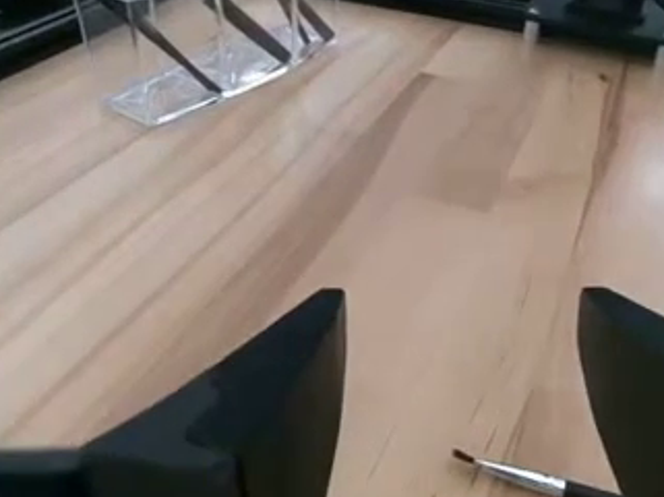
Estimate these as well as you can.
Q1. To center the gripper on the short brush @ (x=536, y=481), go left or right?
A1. It's right for the short brush @ (x=536, y=481).

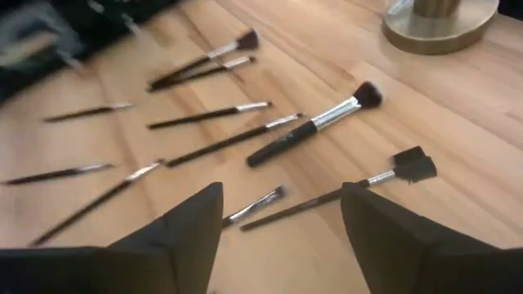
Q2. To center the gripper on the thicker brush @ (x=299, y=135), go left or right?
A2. It's right for the thicker brush @ (x=299, y=135).

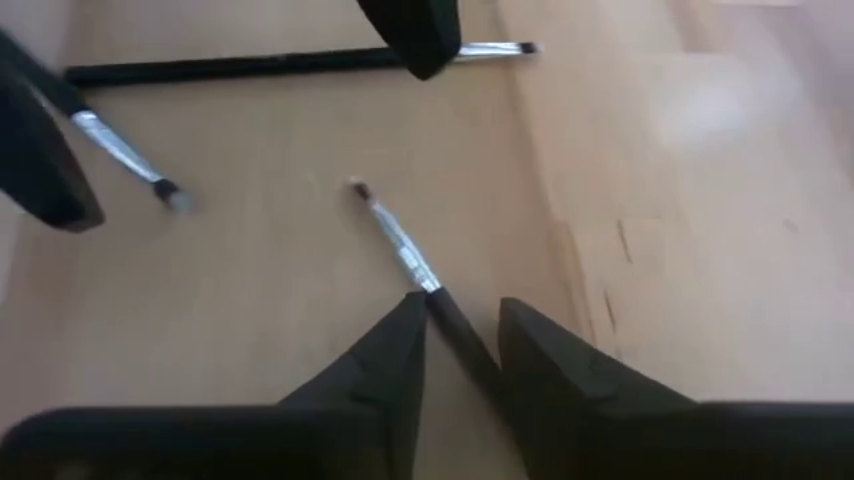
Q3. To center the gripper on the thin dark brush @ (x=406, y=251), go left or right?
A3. It's left for the thin dark brush @ (x=406, y=251).

